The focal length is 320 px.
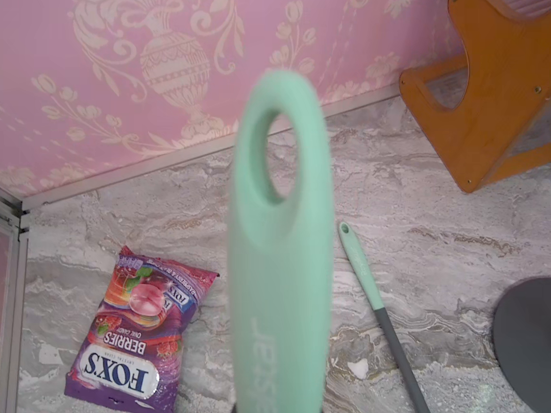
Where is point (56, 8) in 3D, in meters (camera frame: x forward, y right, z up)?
(0.323, -0.209, 0.176)

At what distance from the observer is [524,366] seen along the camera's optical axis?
0.313m

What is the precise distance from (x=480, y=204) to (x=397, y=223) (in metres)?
0.105

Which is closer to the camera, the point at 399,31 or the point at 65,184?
the point at 399,31

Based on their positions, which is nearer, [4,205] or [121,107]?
[121,107]

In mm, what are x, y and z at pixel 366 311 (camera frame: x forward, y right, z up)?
(357, 103, -112)

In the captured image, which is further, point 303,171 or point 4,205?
point 4,205

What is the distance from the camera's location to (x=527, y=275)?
1.167 feet

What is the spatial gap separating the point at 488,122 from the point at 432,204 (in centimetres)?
10.7

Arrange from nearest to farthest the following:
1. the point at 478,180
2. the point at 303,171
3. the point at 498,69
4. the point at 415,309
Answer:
the point at 303,171 → the point at 498,69 → the point at 415,309 → the point at 478,180

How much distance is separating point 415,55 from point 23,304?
0.627m

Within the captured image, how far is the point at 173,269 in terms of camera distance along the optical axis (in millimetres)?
367

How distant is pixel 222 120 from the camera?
489 millimetres

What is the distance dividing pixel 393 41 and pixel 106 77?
371mm

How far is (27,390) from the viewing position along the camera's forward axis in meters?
0.356

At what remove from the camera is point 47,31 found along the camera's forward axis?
33.6cm

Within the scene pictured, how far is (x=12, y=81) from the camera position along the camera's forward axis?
0.365 metres

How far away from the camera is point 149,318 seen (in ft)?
1.120

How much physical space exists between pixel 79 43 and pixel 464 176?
45.7cm

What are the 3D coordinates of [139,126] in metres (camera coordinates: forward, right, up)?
(0.458, -0.189, 0.103)

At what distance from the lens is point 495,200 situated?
0.401m

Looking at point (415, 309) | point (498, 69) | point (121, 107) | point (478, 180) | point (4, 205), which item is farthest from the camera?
point (4, 205)

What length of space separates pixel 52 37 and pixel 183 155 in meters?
0.196
